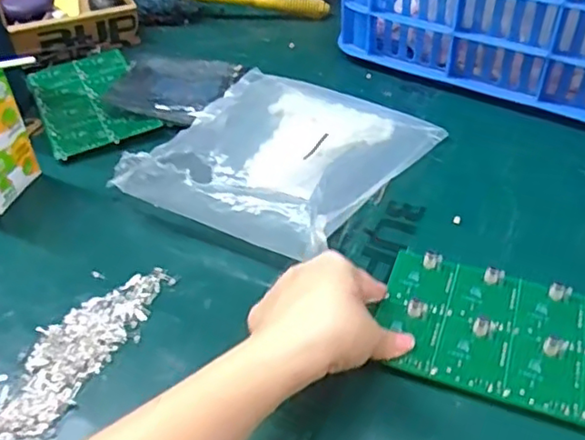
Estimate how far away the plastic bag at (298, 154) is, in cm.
56.3
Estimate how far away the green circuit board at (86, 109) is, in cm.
66.4
